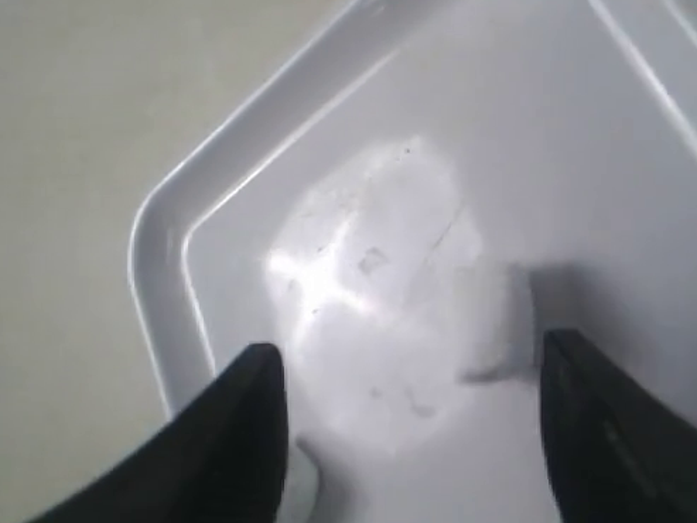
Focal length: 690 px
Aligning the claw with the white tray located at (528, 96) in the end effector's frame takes 28 millimetres to the right and 39 millimetres up.
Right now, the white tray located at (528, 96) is 79 millimetres from the gripper tips.
